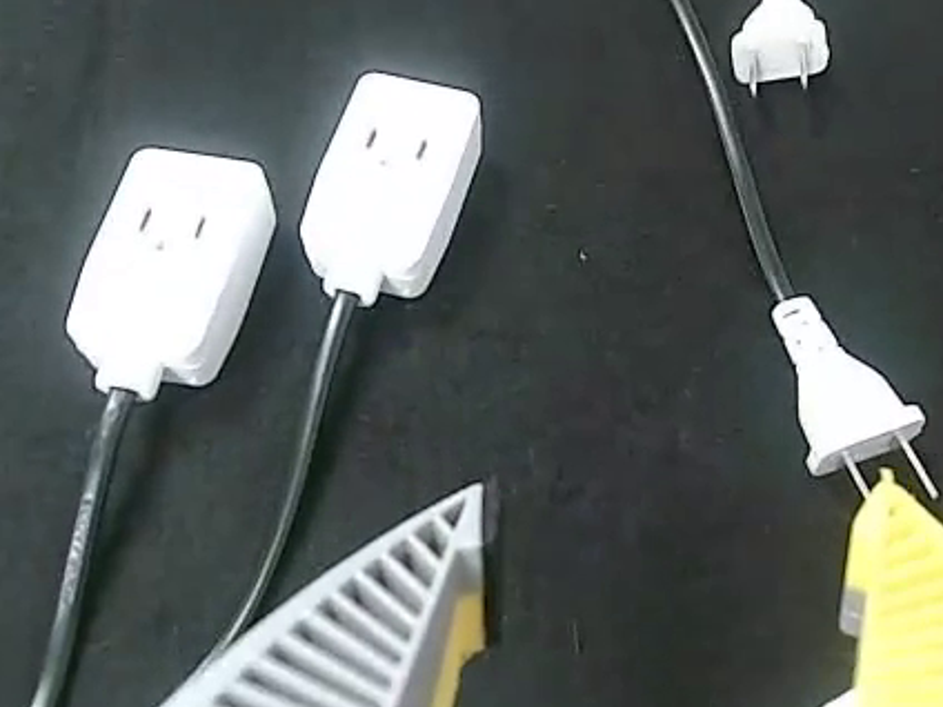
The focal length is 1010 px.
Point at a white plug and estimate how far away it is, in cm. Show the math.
Location: (172, 270)
Opposite edges: (129, 390), (210, 157)
Size in the image = sqrt((210 - 129)^2 + (390 - 157)^2) = 247 px
Real size: about 5.4 cm
Depth = focal length * real size / size in the image = 1010 * 5.4 / 247 = 22.1 cm
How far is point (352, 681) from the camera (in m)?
0.092
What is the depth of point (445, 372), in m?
0.222
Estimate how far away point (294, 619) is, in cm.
10.0
